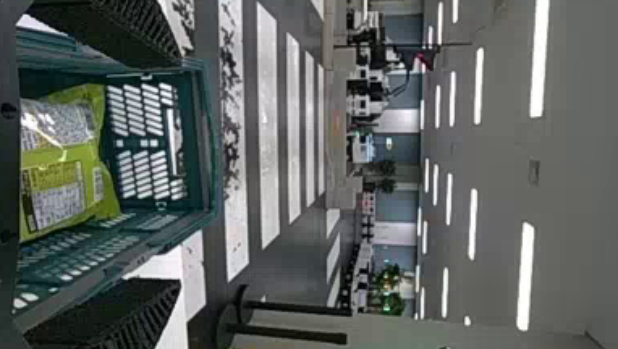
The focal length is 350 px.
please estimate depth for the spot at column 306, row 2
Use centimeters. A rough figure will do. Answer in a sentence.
The depth of the spot at column 306, row 2 is 483 centimeters.

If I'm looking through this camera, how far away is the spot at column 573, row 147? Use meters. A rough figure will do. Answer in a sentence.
From the viewpoint of this photo, the spot at column 573, row 147 is 2.94 meters away.

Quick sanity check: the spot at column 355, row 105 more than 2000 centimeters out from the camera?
Nope.

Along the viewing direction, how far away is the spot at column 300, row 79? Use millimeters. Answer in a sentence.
From the viewpoint of this photo, the spot at column 300, row 79 is 4581 millimeters away.

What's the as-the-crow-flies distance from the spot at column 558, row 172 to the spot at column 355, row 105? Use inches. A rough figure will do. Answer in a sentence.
A string stretched from the spot at column 558, row 172 to the spot at column 355, row 105 would measure 246 inches.

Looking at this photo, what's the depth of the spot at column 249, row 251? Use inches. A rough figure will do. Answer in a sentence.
Measured from the camera, the spot at column 249, row 251 is 119 inches away.

